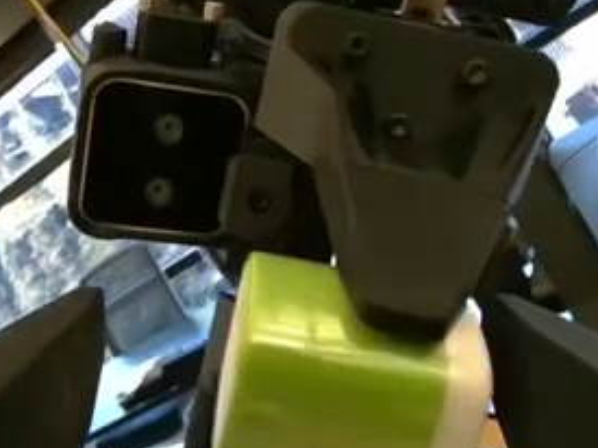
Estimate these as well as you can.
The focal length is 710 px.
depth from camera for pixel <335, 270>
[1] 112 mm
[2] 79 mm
1
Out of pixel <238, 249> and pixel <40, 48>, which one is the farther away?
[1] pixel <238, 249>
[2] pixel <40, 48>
2
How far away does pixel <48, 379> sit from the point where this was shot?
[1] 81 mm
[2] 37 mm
1
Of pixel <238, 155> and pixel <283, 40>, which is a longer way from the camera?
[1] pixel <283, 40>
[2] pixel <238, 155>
2
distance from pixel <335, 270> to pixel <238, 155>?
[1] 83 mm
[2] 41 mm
1
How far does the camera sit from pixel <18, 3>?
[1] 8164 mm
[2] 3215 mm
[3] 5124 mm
2
